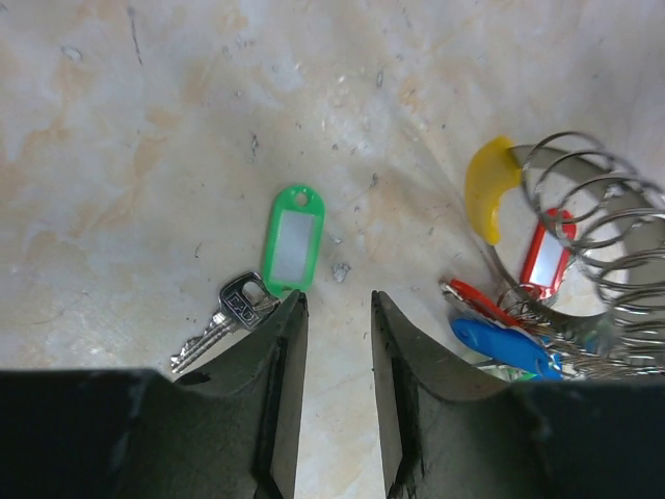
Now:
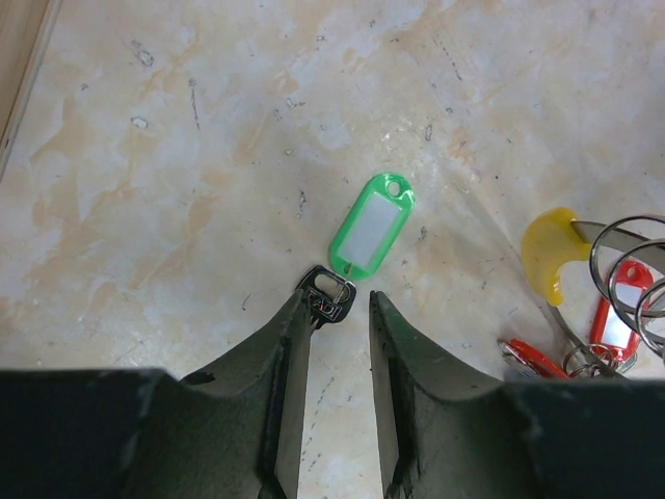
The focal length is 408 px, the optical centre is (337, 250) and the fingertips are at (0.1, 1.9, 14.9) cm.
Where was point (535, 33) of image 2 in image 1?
out of view
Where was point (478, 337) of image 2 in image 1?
[425, 280]
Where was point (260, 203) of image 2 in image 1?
[211, 146]
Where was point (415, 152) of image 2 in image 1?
[366, 98]
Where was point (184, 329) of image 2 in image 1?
[133, 278]
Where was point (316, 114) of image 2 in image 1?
[267, 55]
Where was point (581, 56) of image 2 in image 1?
[521, 10]
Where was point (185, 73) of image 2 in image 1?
[123, 1]
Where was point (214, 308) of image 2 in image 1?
[165, 256]
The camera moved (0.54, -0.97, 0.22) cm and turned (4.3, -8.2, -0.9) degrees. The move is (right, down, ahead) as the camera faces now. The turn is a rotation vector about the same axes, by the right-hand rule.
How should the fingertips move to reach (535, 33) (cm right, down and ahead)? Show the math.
In image 1: out of view, so can't triangulate
Depth by eye ≈ 17.3 cm
Right of the camera = (x - centre x) · depth / focal length = (535 - 337) · 17.3 / 408 = 8.4 cm
Down from the camera = (y - centre y) · depth / focal length = (33 - 250) · 17.3 / 408 = -9.2 cm
From the fingertips = (right, down, depth) - fingertips = (8.4, -9.2, 17.3) - (0.1, 1.9, 14.9) = (8.3, -11.1, 2.4) cm
Would the fingertips close on that exact spot? no
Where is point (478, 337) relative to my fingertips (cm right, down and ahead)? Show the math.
In image 1: (425, 280)
Lens distortion: small
Corrected for the turn = (425, 280) rotated by (-4.3, 8.2, 0.9) degrees = (489, 315)
Parallax in y = 315 - 337 = -22 px
Pixels from centre = 315 - 250 = 65 px
Depth = (focal length · move down - pixels from centre · move ahead) / parallax = (408 · (-0.97) - 65 · 0.22) / (-22) = (-395.76 - 14.3) / (-22) = -410.06 / (-22) = 18.6 cm
Right of the camera = (x - centre x) · depth / focal length = (478 - 337) · 18.6 / 408 = 6.4 cm
Down from the camera = (y - centre y) · depth / focal length = (337 - 250) · 18.6 / 408 = 4.0 cm
From the fingertips = (right, down, depth) - fingertips = (6.4, 4.0, 18.6) - (0.1, 1.9, 14.9) = (6.3, 2.1, 3.7) cm
Would the fingertips close on that exact spot? no
